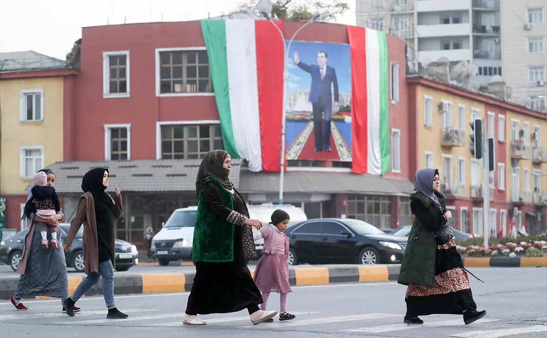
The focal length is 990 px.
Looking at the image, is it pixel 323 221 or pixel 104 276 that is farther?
pixel 323 221

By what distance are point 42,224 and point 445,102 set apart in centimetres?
4443

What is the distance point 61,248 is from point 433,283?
201 inches

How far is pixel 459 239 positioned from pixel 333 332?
2447 cm

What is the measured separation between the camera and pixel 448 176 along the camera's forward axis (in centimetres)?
5572

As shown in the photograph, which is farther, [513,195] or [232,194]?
[513,195]

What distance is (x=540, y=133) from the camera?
69.1 meters

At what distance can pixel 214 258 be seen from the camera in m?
10.2

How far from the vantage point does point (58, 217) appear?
1282 centimetres

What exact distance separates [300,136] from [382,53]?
647cm

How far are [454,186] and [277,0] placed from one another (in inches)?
566

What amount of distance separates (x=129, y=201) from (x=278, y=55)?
933cm

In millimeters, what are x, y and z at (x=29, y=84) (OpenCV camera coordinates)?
(-11392, -3967, 46125)

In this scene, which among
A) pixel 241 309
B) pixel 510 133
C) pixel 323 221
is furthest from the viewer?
pixel 510 133

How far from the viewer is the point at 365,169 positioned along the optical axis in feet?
153

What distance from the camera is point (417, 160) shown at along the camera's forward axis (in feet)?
169

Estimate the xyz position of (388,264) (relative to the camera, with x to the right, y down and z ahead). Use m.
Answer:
(2.96, 2.44, 25.36)

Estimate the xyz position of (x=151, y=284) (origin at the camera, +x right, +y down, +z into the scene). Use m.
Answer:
(-2.12, 2.01, 17.08)

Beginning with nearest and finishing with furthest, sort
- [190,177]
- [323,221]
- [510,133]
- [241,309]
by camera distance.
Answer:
[241,309] < [323,221] < [190,177] < [510,133]

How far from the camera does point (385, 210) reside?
160 feet

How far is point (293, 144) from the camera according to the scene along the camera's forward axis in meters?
44.5

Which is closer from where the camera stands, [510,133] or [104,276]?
[104,276]

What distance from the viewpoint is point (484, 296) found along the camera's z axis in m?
14.7
